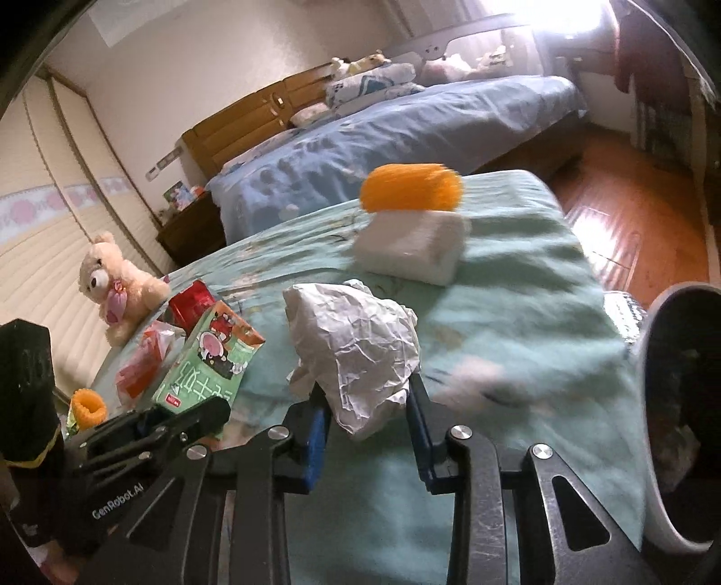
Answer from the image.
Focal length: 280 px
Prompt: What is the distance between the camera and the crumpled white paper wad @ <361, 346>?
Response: about 0.100 m

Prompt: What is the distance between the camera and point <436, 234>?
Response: about 0.172 m

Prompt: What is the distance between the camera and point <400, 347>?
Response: about 0.108 m

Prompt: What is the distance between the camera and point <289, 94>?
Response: about 1.874 m

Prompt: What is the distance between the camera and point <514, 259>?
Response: about 0.166 m

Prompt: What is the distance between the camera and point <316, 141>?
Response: about 0.524 m

